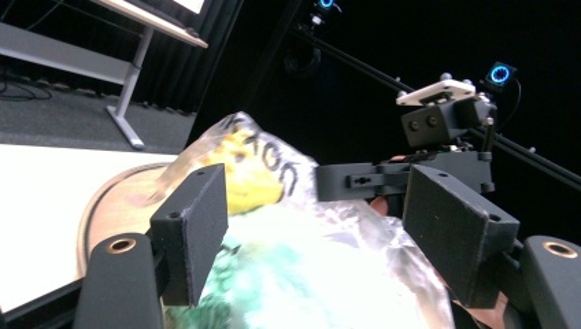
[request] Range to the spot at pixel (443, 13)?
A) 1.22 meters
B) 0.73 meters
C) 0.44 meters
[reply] A
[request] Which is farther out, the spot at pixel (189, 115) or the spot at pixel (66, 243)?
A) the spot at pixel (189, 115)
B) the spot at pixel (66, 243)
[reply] A
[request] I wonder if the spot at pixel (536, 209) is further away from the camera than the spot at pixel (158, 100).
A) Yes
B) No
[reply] B
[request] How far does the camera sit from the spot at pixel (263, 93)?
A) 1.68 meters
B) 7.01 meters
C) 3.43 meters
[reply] A
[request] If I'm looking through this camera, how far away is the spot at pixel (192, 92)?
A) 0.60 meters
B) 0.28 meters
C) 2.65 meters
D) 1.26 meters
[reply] C
